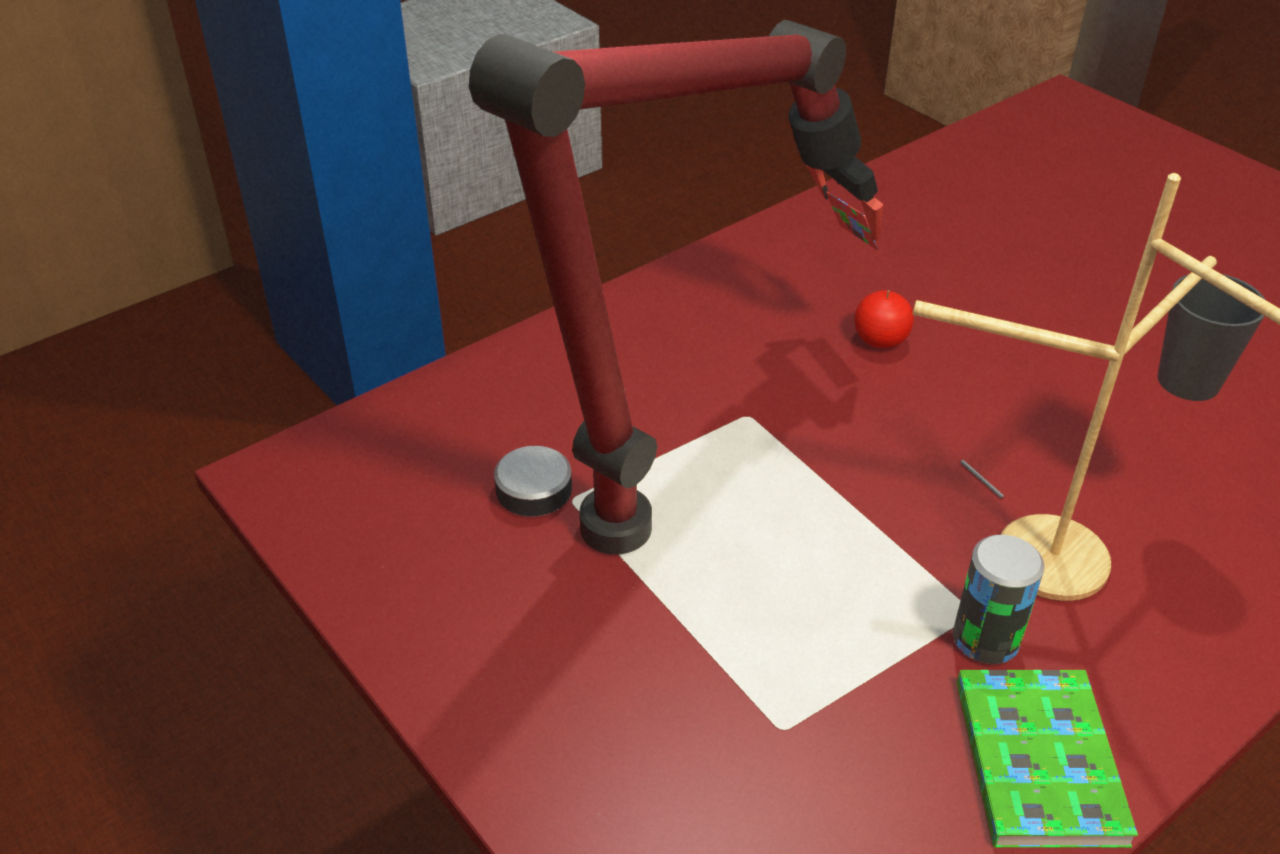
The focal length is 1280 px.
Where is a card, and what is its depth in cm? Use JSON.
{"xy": [851, 220], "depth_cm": 152.7}
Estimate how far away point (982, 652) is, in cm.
124.5
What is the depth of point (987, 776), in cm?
114.3
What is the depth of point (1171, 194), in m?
1.057
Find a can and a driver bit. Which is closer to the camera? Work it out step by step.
Can: pixel (997, 598), depth ≈ 119.2 cm
Driver bit: pixel (982, 479), depth ≈ 144.8 cm
Comparison: 119.2 < 144.8
Closer: can
